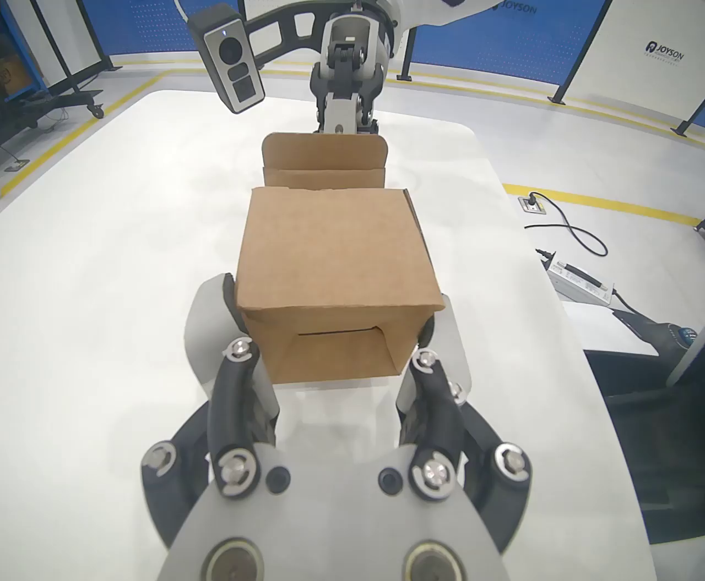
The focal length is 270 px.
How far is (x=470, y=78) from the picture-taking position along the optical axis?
7.907 feet

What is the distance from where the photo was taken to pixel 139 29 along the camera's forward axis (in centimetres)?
217.2

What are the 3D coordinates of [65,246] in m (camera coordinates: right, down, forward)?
(-0.260, -0.047, 0.235)

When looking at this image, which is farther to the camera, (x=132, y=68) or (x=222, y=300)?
(x=132, y=68)

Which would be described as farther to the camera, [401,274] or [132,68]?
[132,68]

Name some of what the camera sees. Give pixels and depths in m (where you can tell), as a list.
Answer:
- carton [330, 253]: 0.109 m
- cable [594, 239]

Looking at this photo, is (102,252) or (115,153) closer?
(102,252)

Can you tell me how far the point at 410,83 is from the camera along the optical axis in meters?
2.36

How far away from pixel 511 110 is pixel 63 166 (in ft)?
9.64

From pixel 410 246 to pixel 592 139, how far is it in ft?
9.68

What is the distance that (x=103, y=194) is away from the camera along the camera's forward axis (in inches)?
11.13

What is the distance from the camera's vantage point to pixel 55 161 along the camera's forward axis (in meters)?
1.42

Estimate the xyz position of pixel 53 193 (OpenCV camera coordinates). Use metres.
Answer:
(-0.328, -0.118, 0.278)

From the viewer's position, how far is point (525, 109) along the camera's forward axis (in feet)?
7.13

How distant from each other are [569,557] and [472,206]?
0.33 m

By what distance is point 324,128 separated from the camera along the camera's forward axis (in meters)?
0.17

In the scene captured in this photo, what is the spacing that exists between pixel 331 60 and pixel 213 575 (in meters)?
0.23

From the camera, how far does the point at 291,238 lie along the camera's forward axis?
11.3 cm
